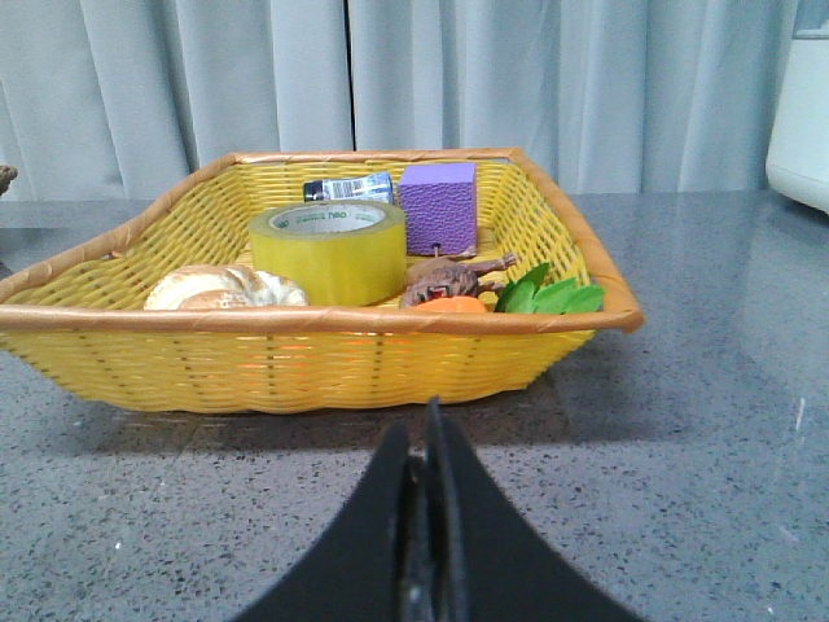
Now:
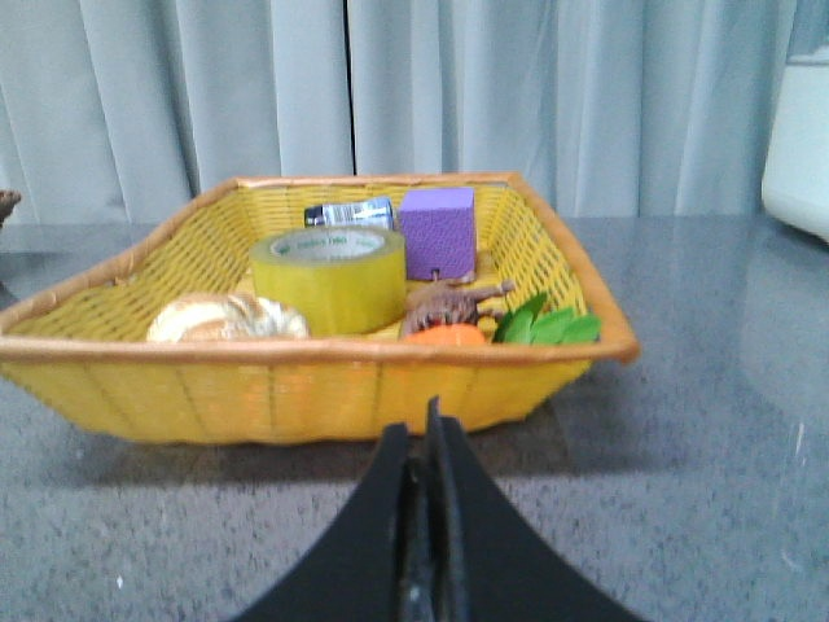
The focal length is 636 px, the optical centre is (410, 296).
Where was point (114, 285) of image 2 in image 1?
[111, 258]
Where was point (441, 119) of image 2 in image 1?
[441, 96]
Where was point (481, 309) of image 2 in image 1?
[482, 282]
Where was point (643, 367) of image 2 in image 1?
[645, 339]
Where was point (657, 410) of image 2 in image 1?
[659, 380]
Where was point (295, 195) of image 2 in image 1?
[294, 170]
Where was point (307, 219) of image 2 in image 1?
[306, 194]
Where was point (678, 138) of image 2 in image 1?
[681, 114]
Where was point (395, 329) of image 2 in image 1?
[395, 302]
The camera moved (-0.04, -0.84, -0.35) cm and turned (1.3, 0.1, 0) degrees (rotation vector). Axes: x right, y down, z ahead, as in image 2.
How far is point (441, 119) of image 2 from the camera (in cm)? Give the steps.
In image 1: (441, 96)
Lens distortion: small
With the camera's turn undone = (441, 96) rotated by (-1.3, -0.1, 0) degrees = (440, 112)
Shift in y = 112 - 119 = -7 px, too small to triangulate
Estimated depth ~ 73.9 cm
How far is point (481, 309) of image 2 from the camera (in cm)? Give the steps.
In image 1: (482, 282)
Lens distortion: small
With the camera's turn undone = (482, 282) rotated by (-1.3, -0.1, 0) degrees = (481, 296)
Shift in y = 296 - 309 = -13 px
Pixels from centre = 296 - 296 = 0 px
Depth = (focal length * move down - pixels from centre * move ahead) / shift = (636 * (-0.84) - 0 * (-0.35)) / (-13) = (-534.24 - 0) / (-13) = -534.24 / (-13) = 41.1 cm
